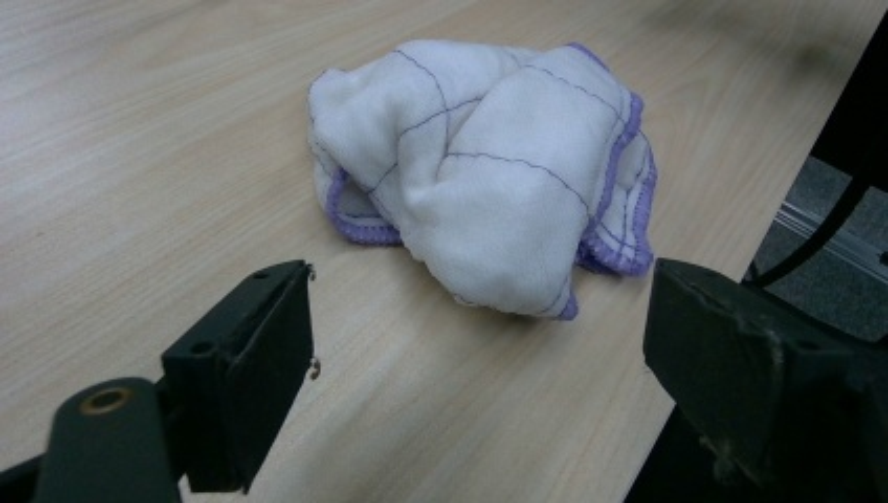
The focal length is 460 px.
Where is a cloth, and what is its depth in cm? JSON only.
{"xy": [484, 168], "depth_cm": 13.2}
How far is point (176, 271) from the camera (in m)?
0.14
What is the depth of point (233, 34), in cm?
21.6
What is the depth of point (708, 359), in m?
0.08
